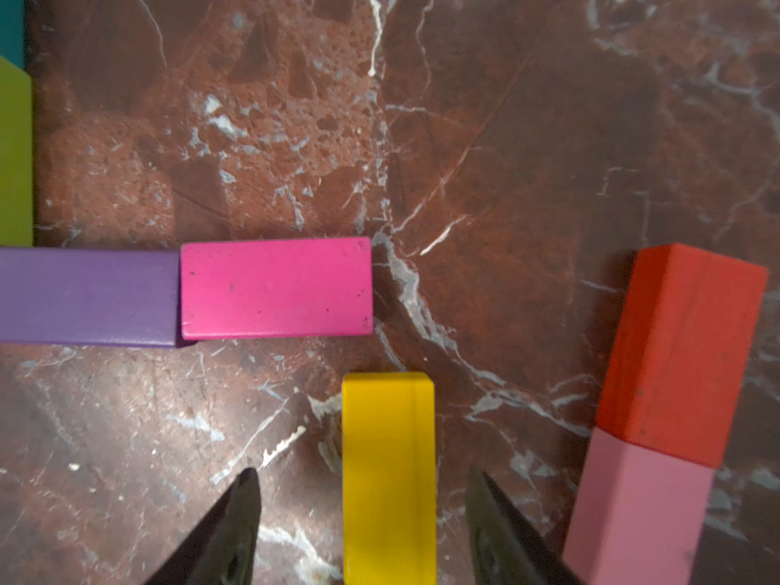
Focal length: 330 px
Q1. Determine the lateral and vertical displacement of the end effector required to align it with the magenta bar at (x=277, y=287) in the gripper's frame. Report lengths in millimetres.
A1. left: 27 millimetres, then up: 43 millimetres

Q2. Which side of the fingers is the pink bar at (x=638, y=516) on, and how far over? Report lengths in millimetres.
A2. right: 84 millimetres

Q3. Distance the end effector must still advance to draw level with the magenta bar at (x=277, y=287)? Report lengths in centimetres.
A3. roughly 3.0 centimetres

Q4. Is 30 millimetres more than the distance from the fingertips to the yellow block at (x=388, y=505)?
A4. yes

